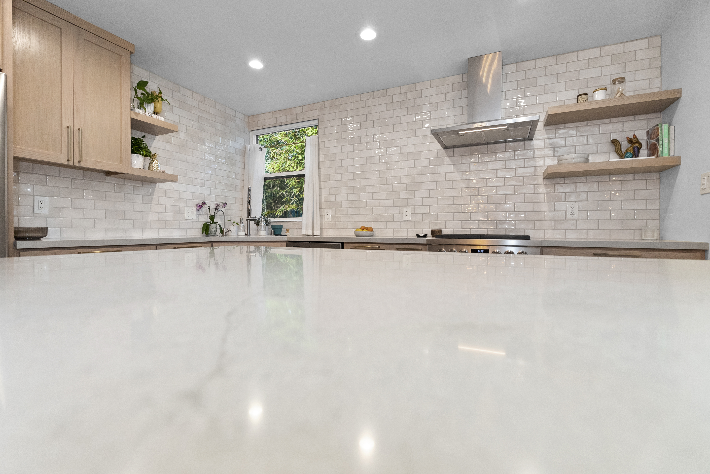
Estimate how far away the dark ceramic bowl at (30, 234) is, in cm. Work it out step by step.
Opposite edges: (13, 233), (47, 233)
Real size ≈ 23.1 cm
Apparent size = 47 - 13 = 34 px
Focal length ≈ 350 px
Distance from the camera = focal length × real size / apparent size = 350 × 23.1 / 34 = 237.8 cm
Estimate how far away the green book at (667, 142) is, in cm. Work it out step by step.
Opposite edges: (665, 123), (666, 156)
Real size ≈ 24.9 cm
Apparent size = √((666 - 665)² + (156 - 123)²) = 33 px
Distance from the camera = focal length × real size / apparent size = 350 × 24.9 / 33 = 264.1 cm
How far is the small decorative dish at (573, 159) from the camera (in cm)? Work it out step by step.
Opposite edges: (557, 159), (588, 157)
Real size ≈ 26.5 cm
Apparent size = √((588 - 557)² + (159 - 157)²) = 31 px
Distance from the camera = focal length × real size / apparent size = 350 × 26.5 / 31 = 299.2 cm
